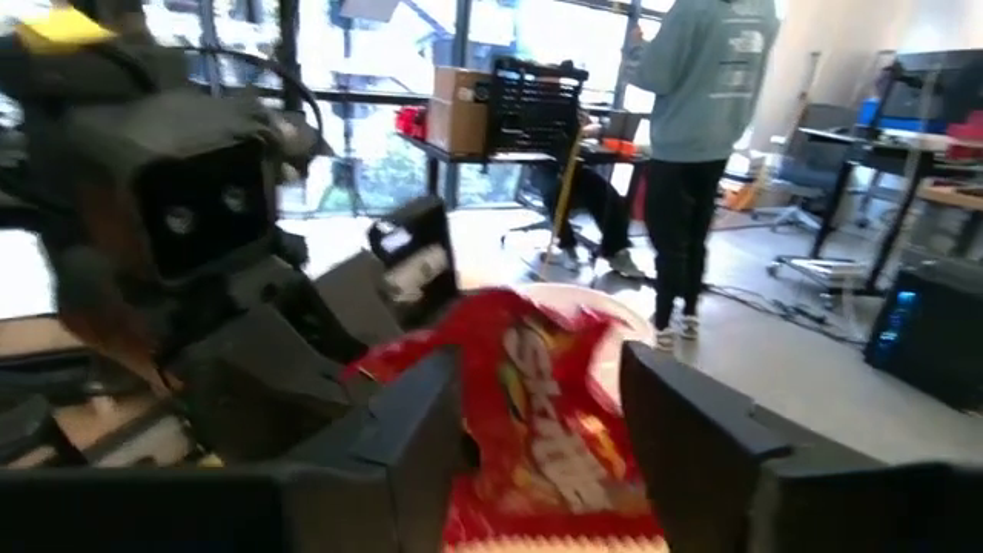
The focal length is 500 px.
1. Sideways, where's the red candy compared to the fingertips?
0.5 centimeters left
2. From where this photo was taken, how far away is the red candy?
11.2 centimeters
